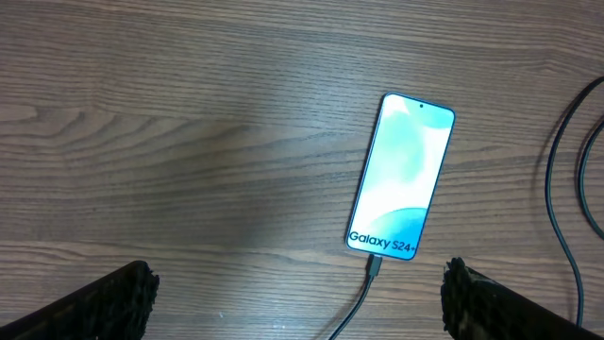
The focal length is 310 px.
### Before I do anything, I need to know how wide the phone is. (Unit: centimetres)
7.4cm

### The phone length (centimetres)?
15.8cm

